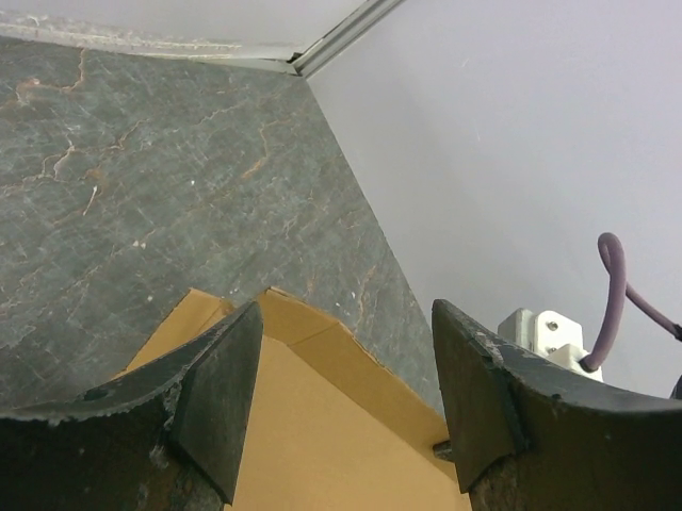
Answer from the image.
The cardboard near (342, 437) lies roughly 10 inches from the fingertips.
